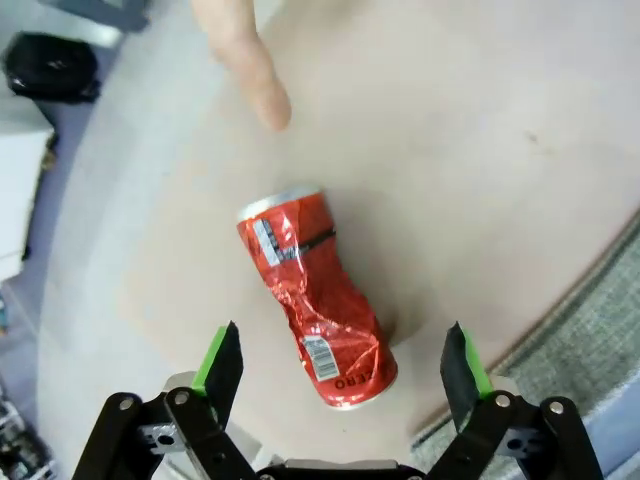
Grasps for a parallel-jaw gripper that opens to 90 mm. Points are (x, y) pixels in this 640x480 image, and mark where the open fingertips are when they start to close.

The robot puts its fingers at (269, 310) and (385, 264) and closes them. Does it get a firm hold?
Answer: Yes

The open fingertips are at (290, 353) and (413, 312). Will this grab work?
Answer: Yes

